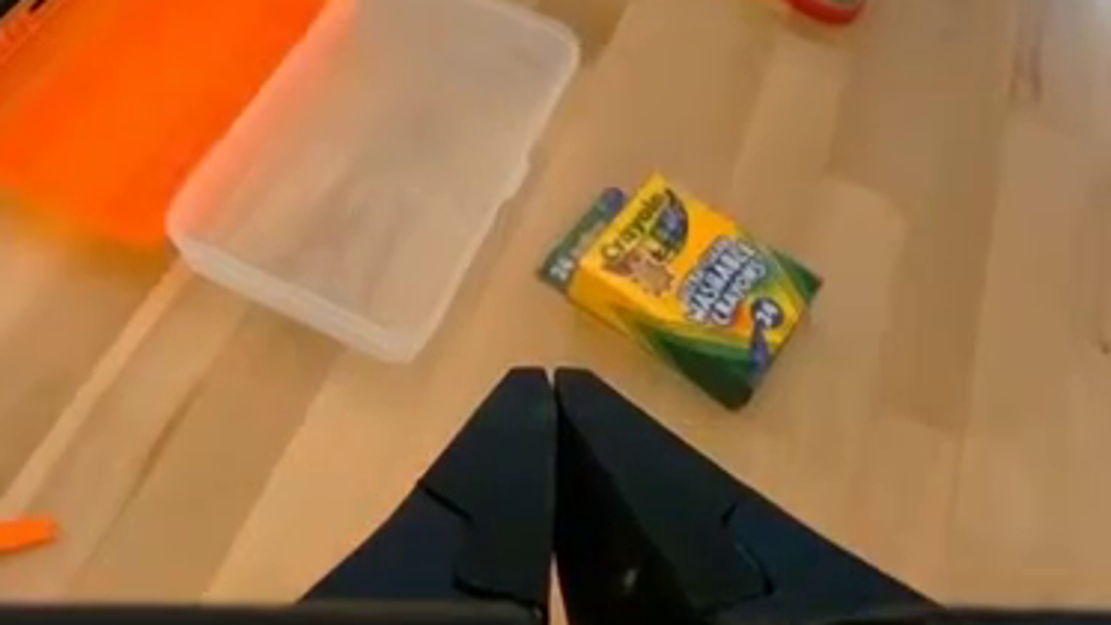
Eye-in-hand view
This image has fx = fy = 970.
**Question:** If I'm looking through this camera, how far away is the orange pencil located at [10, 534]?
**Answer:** 38.6 centimeters

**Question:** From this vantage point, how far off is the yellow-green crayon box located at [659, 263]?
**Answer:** 45.4 centimeters

